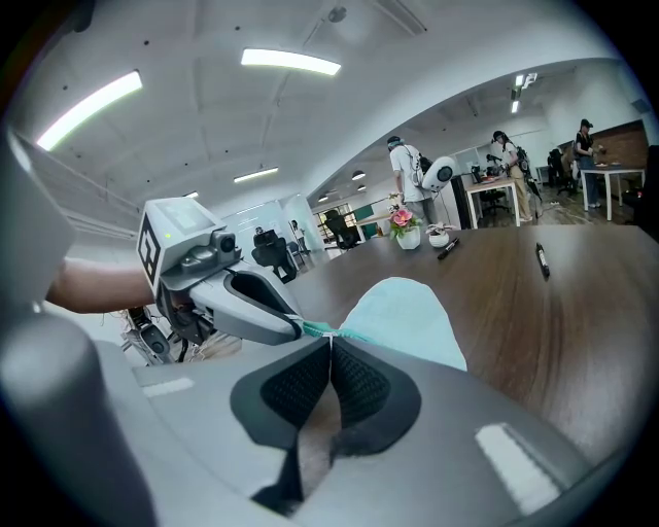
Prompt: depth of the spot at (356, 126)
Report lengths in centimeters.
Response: 250.8 centimeters

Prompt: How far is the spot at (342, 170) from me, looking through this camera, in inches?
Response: 143.9 inches

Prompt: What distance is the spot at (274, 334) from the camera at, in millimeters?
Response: 112 millimeters

